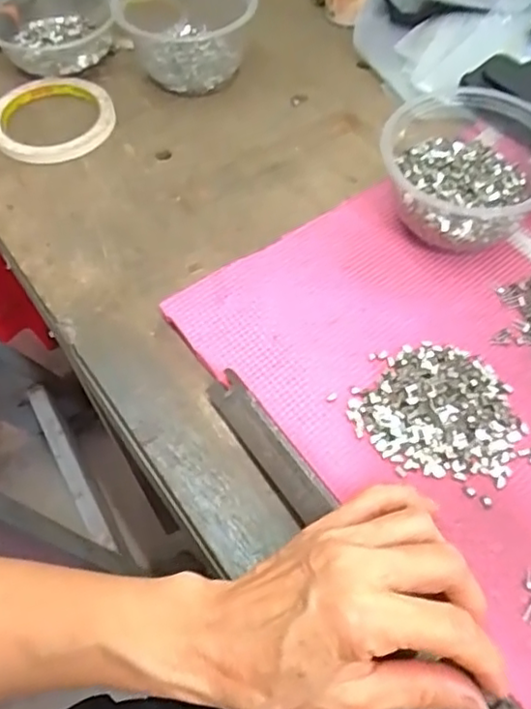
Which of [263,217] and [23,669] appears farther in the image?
[263,217]

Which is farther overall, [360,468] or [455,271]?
[455,271]

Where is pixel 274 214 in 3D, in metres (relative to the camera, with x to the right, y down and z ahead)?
(0.007, -0.105, 0.470)

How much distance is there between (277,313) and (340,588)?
189mm

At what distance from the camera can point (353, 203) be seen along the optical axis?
458 mm

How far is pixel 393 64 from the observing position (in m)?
0.541

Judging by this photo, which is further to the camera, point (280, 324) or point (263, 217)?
point (263, 217)

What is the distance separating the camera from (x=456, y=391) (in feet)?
1.179

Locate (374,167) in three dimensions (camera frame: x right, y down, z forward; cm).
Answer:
(8.4, -14.3, 47.7)

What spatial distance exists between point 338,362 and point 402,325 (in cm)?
5.0

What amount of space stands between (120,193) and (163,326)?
0.123m

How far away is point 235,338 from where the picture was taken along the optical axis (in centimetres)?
38.9

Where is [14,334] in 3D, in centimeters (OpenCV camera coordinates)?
(-44.7, -3.7, 114.2)

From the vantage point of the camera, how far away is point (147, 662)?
10.71 inches

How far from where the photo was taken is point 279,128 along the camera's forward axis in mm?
510

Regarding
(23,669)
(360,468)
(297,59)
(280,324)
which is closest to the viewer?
(23,669)

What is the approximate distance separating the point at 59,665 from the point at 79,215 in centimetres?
29.4

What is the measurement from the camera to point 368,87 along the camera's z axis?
54.6 centimetres

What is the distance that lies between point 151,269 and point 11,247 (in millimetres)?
99

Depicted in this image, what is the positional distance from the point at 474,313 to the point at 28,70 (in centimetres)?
42.1

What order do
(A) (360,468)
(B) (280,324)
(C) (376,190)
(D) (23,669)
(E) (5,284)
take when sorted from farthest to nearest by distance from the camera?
(E) (5,284), (C) (376,190), (B) (280,324), (A) (360,468), (D) (23,669)

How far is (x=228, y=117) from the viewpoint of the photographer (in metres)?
0.522

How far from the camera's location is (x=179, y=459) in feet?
1.195
